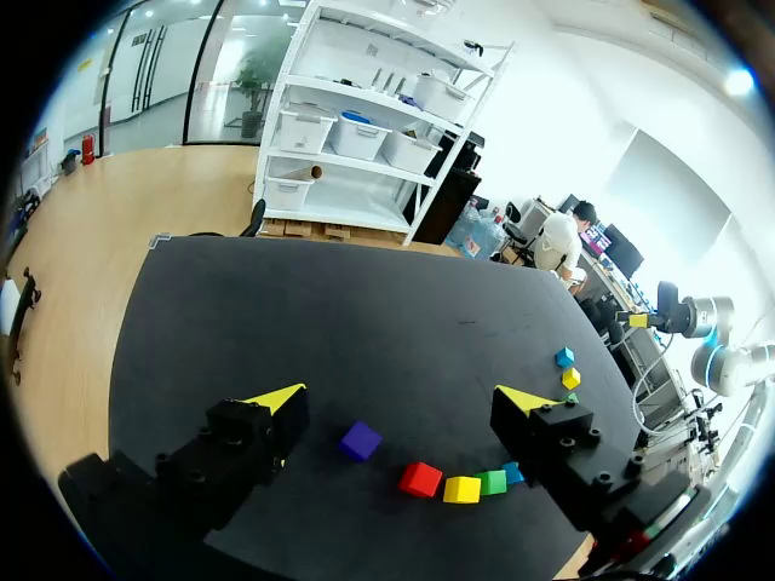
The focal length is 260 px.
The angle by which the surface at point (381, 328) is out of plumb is 90 degrees.
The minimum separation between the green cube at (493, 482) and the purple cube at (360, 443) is 5 in.
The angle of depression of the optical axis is 41 degrees.
